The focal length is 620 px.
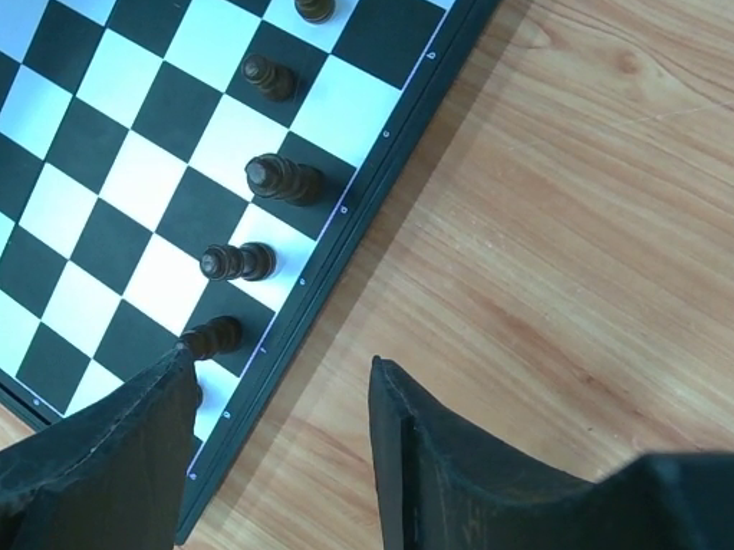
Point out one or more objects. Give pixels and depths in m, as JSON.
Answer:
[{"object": "worktop", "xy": [634, 240], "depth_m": 0.259}]

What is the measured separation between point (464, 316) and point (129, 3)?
0.21 metres

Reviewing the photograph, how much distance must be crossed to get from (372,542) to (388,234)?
0.14 m

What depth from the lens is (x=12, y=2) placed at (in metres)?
0.29

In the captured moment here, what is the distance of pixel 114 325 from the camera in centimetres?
28.6

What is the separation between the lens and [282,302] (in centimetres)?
26.9

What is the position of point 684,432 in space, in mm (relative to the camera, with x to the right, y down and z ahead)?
(126, 64, 257)

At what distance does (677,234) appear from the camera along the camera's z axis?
0.26 meters

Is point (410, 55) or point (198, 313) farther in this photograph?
point (198, 313)

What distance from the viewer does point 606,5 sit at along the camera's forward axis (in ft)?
0.85

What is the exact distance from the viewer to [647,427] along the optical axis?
26.0 cm

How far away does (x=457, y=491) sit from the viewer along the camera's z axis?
0.214 ft

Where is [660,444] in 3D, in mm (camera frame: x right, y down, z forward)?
(117, 69, 259)

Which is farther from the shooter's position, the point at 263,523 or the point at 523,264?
the point at 263,523

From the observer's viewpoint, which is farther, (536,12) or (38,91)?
(38,91)

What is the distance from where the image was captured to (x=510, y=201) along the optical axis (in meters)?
0.27

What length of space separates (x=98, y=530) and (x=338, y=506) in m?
0.22

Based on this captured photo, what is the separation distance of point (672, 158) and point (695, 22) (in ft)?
0.17
